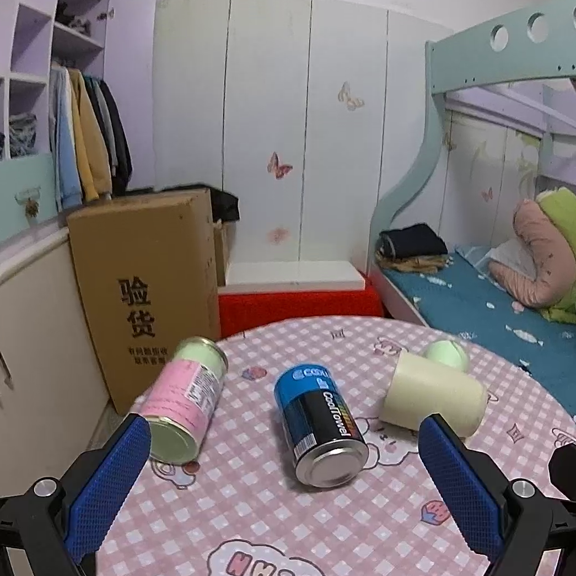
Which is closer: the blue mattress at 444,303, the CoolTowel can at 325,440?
the CoolTowel can
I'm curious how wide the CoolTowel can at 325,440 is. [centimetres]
6.0 centimetres
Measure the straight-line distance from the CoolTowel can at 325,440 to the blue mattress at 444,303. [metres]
1.193 metres
